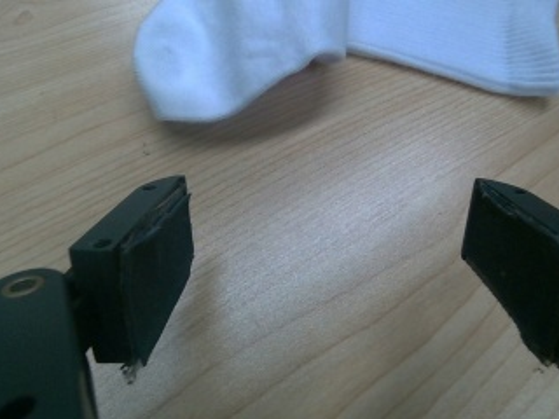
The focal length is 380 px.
What depth does the camera see pixel (x=179, y=110) at? Reply in plain English.
Answer:
I'd say 13.5 cm.
I want the one farther from the camera, pixel (x=474, y=337) or pixel (x=34, y=149). Reply in plain English.
Answer:
Pixel (x=34, y=149) is the farther one.
Of the two, pixel (x=119, y=56) and pixel (x=545, y=194), which is closest to the camera? Reply in plain English.
Answer:
Pixel (x=545, y=194) is the nearer one.
From this vantage point, how far off is pixel (x=100, y=109)? Reply in plain English.
Answer:
Pixel (x=100, y=109) sits about 15.0 cm away.
At what distance from the camera does pixel (x=470, y=49) appear? Reply in plain English.
Answer:
Around 16.6 cm.
Quick check: how far is pixel (x=474, y=337) from pixel (x=119, y=56)? Reply in plain English.
Answer:
About 17.2 cm, straight-line.
